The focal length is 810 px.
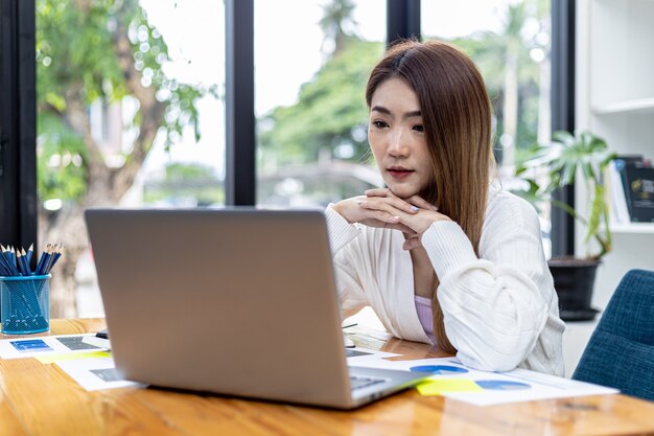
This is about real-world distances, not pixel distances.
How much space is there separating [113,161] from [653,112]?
2.89m

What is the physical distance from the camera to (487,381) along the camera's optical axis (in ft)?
3.62

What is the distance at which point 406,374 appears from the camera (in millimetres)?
1056

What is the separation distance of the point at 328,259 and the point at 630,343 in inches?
29.8

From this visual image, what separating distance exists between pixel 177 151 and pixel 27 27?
86 centimetres

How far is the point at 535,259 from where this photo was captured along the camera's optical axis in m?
1.35

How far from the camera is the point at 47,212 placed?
4.50m

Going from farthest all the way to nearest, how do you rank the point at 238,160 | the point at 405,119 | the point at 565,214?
the point at 565,214, the point at 238,160, the point at 405,119

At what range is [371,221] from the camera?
156 cm

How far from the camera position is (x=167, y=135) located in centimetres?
315

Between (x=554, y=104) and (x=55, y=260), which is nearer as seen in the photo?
(x=55, y=260)

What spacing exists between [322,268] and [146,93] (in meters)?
3.38

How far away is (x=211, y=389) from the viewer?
1.01 metres

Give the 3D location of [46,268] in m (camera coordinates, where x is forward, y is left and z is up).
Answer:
(1.55, 0.54, -0.10)

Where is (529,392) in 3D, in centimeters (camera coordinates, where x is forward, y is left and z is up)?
(103, -26, -22)

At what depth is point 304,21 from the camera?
4.91 metres

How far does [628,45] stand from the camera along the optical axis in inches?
119

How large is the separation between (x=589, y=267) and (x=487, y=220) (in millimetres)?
1389

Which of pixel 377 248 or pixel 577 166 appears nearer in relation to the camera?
pixel 377 248

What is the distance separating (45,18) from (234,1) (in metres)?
1.44

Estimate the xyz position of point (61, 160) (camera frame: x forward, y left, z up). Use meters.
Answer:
(4.59, 1.50, 0.32)

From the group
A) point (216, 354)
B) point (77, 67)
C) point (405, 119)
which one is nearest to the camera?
point (216, 354)

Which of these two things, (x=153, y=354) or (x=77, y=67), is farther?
(x=77, y=67)
